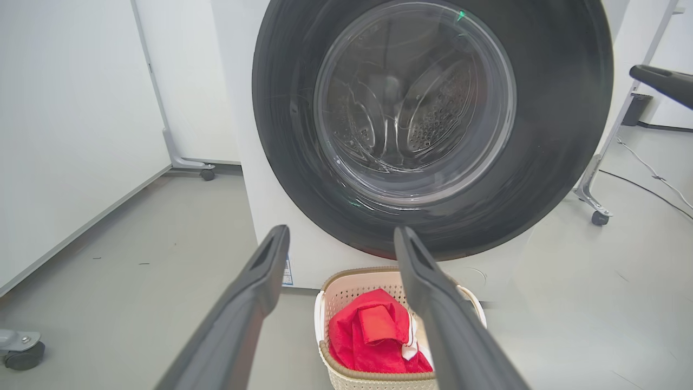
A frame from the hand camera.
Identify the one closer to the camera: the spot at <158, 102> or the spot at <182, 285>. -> spot at <182, 285>
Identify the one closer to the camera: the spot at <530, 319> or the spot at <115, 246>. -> spot at <530, 319>
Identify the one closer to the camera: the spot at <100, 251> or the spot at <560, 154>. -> spot at <560, 154>
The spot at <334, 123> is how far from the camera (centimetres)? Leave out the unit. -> 45.7
